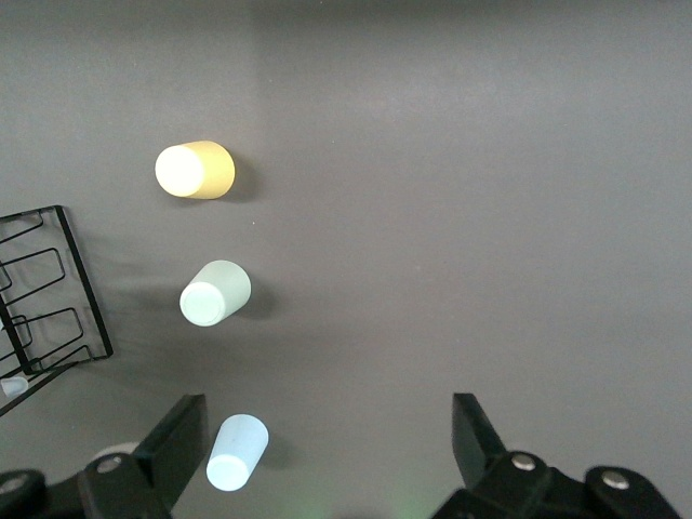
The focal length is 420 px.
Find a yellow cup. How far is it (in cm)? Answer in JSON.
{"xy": [193, 170], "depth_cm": 46.9}
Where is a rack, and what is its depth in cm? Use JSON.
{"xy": [54, 332], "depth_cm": 60.7}
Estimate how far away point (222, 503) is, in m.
0.67
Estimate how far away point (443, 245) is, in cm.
56.7
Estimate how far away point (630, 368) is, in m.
0.60
